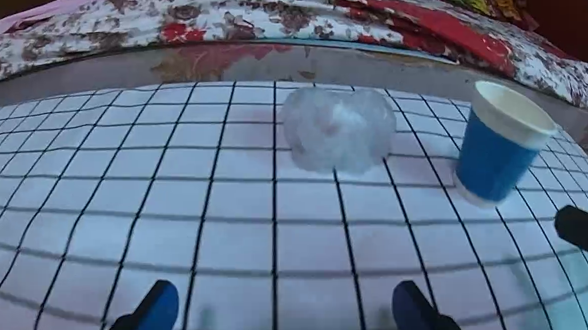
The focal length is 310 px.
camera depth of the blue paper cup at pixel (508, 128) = 160 millimetres
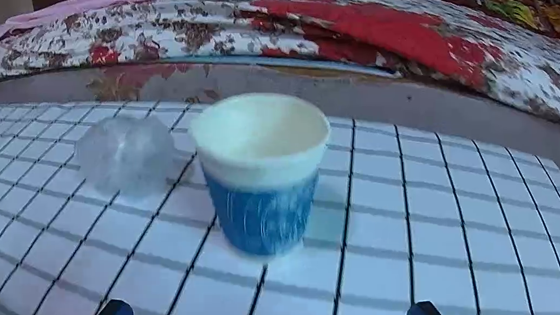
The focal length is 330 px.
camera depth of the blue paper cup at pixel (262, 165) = 143 millimetres
